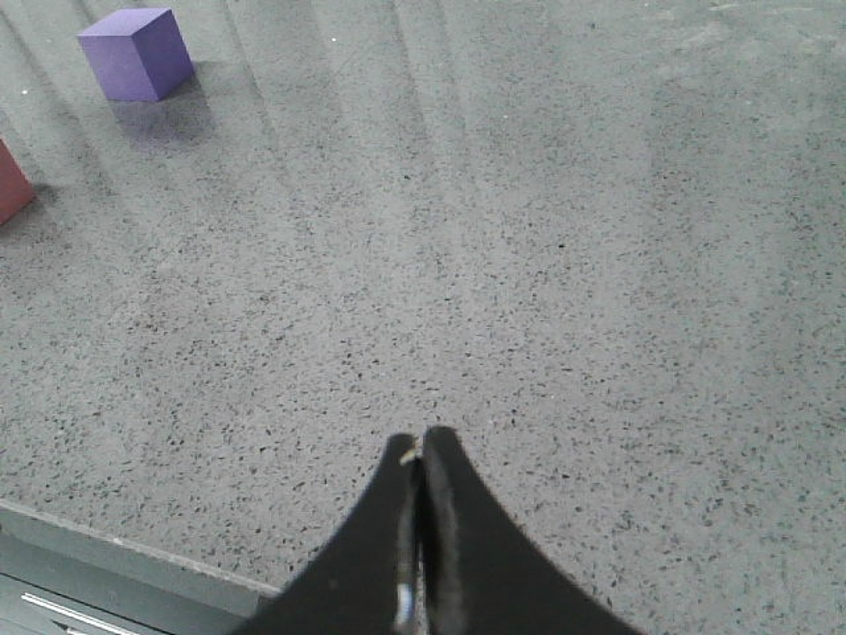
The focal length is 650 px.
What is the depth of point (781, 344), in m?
0.271
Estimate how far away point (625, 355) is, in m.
0.281
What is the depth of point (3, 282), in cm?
40.9
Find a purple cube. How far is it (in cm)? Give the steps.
Pixel: (136, 53)
Edges: (96, 75), (180, 35)
Apparent size = sqrt((180 - 96)^2 + (75 - 35)^2) = 93 px
Real size: about 8.4 cm
Distance = focal length * real size / apparent size = 650 * 8.4 / 93 = 58.7 cm
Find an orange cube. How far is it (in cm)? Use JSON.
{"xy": [16, 191], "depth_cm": 45.9}
